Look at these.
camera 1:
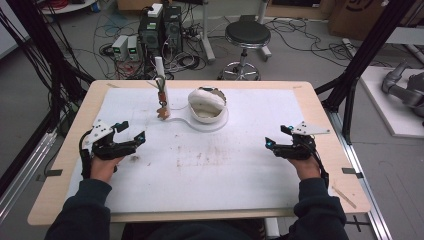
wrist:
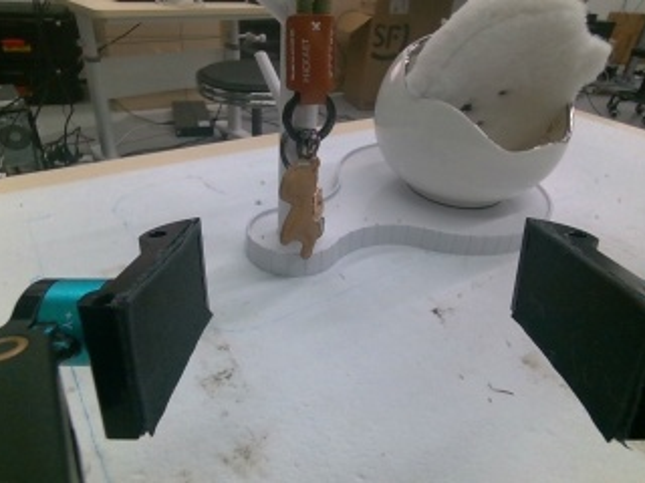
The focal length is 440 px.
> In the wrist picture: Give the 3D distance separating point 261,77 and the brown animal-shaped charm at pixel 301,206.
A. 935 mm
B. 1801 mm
A. 935 mm
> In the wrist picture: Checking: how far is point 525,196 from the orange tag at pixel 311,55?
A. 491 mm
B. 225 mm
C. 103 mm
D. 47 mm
B. 225 mm
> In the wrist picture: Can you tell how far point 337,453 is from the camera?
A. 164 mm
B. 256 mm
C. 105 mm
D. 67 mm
A. 164 mm
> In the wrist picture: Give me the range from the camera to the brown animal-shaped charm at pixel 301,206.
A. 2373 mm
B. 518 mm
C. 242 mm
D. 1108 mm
C. 242 mm
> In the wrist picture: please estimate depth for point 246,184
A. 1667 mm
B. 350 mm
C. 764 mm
B. 350 mm
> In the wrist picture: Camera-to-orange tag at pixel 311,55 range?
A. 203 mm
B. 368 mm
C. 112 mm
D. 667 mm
A. 203 mm
